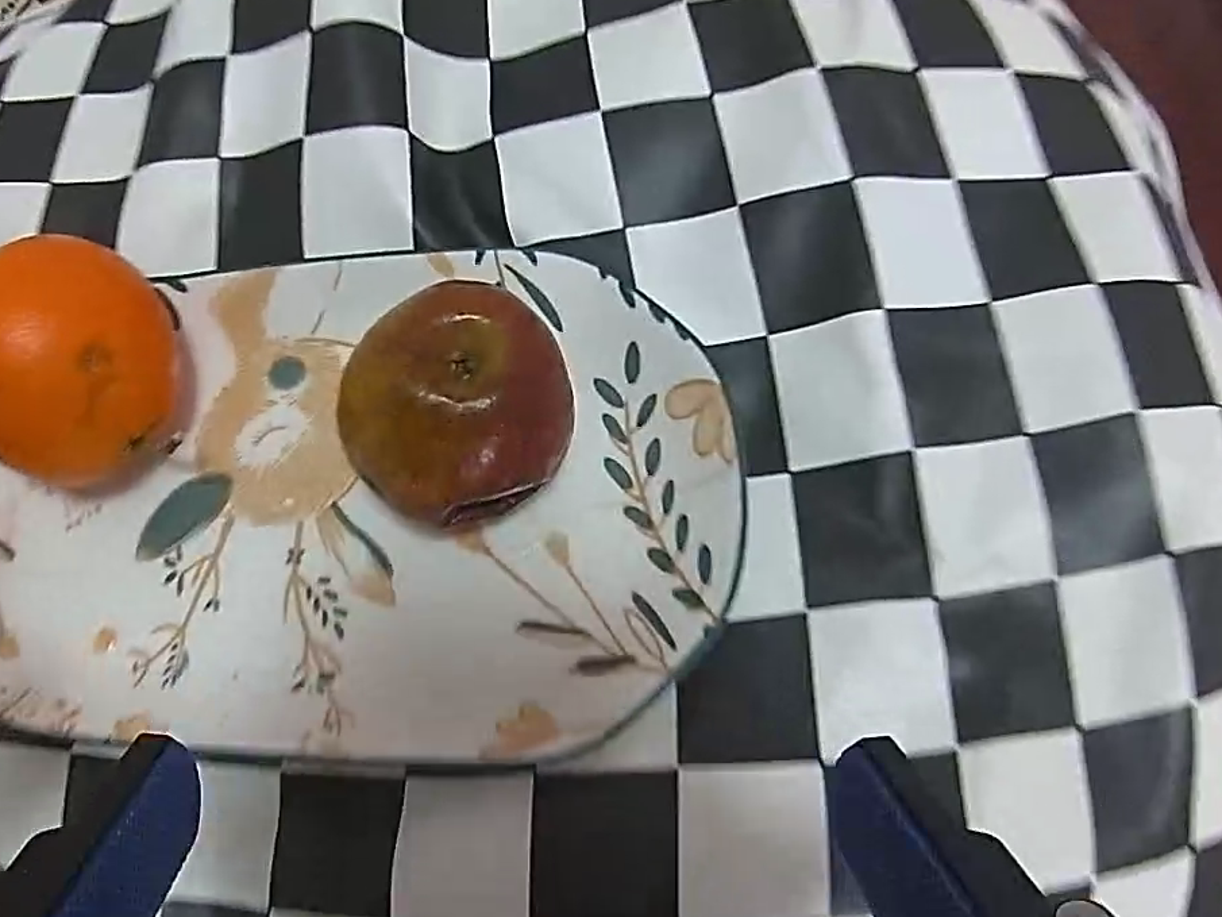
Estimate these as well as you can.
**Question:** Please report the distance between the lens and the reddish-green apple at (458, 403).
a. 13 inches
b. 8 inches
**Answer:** b

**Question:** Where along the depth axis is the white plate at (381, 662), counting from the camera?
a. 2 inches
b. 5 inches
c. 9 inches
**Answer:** c

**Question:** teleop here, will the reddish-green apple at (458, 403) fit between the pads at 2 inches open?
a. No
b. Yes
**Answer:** a

